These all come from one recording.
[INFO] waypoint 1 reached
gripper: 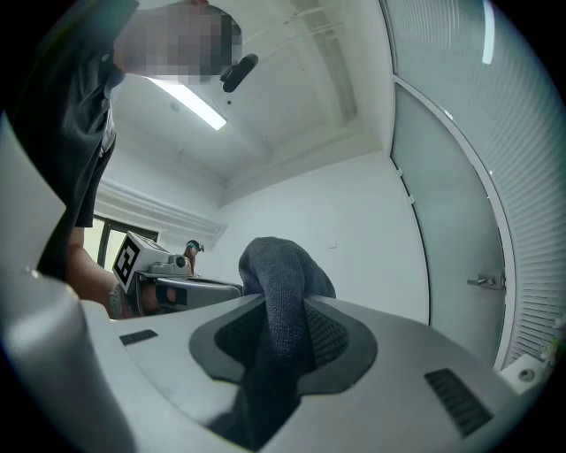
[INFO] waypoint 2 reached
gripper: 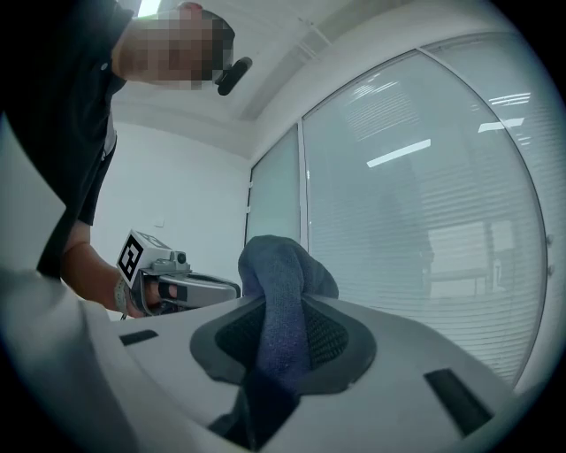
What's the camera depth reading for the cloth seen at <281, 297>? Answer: About 9.3 cm.
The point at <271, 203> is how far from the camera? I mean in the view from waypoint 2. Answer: About 116.2 cm.
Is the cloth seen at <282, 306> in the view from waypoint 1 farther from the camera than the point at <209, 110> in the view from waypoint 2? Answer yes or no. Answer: No.
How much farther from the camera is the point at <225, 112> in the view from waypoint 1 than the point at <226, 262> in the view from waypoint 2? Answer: 26.6 cm.
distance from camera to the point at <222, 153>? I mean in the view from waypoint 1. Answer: About 232.4 cm.
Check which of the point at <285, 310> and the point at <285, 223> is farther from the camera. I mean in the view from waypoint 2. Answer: The point at <285, 223>.
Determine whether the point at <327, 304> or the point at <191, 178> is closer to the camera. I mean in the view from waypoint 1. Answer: The point at <327, 304>.
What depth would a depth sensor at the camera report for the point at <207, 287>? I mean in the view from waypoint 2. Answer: About 13.6 cm.
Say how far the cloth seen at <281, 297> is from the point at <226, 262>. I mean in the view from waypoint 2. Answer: About 146.1 cm.
